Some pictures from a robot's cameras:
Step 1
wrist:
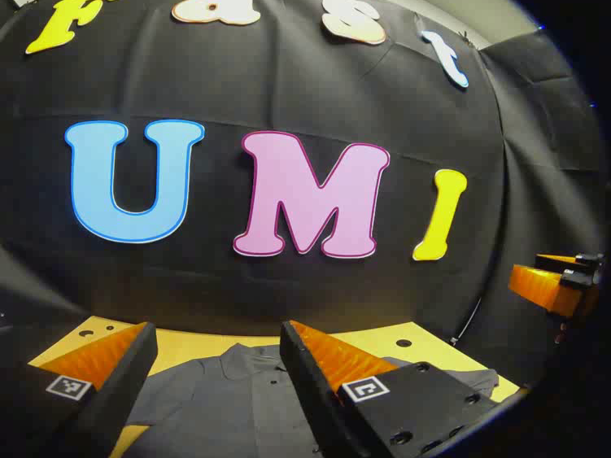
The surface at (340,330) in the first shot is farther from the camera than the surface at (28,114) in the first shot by 44.5 centimeters.
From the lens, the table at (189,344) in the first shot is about 58.0 centimeters away.
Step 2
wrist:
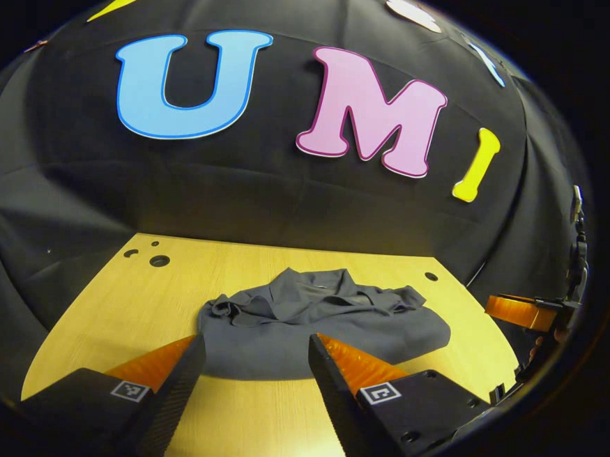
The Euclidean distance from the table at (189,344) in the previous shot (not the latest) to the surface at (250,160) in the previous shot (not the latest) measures 55.3 centimeters.
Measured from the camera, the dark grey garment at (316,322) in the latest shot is 41.3 centimeters away.
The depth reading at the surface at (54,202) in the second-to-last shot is 39.5 centimeters.
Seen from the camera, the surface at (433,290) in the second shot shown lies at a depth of 60.7 centimeters.
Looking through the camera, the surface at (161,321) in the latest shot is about 30.9 centimeters away.
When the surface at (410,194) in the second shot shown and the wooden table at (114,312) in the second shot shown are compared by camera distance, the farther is the surface at (410,194) in the second shot shown.
